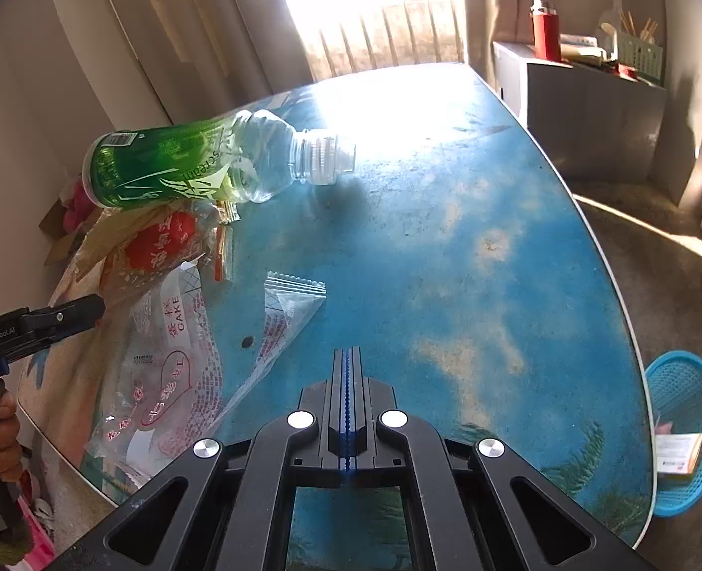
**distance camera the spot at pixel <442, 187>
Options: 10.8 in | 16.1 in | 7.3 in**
7.3 in

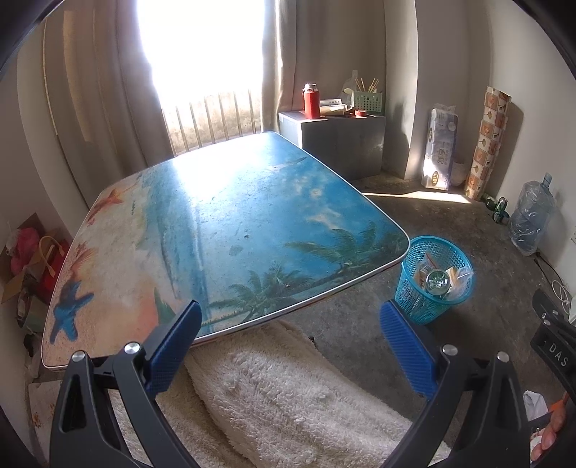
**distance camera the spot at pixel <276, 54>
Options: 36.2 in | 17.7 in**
36.2 in

